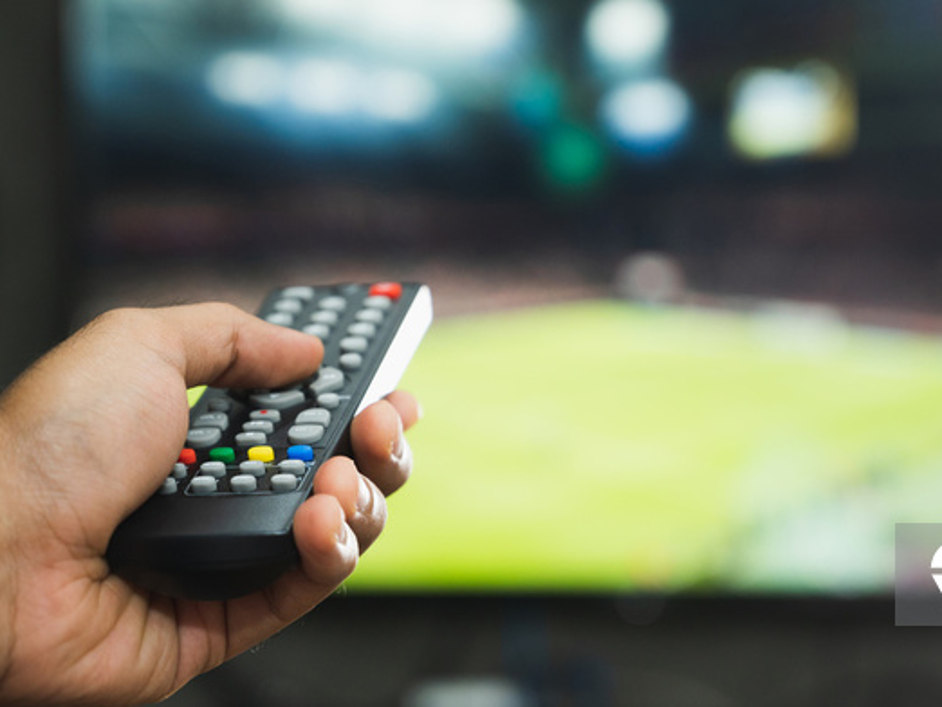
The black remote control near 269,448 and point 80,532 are 6.9 cm apart.
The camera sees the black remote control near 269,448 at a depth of 45.6 cm.
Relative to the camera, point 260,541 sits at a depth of 41.7 cm.
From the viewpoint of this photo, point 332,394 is 47.9 cm away.
